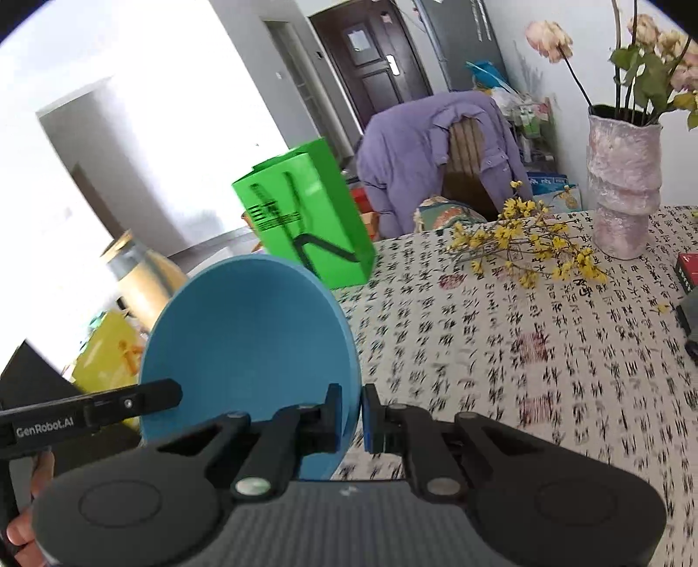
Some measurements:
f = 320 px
- How far away does the spot at pixel (494, 209) sit from the point where this was shot? Use a full sentence.
- The z-distance from the camera to the spot at pixel (494, 209) is 100.5 cm.
- From this vantage point, how far off is the spot at pixel (433, 80)? Use a full sentence.
- The distance from the camera to the spot at pixel (433, 80) is 344.6 cm.
- What depth does the camera see the spot at pixel (397, 253) at? Use a full sentence.
- The spot at pixel (397, 253) appears at a camera distance of 64.6 cm.
- i need the depth for the spot at pixel (117, 90)
Use a full sentence.
- The range from the camera to the spot at pixel (117, 90) is 208.1 cm.
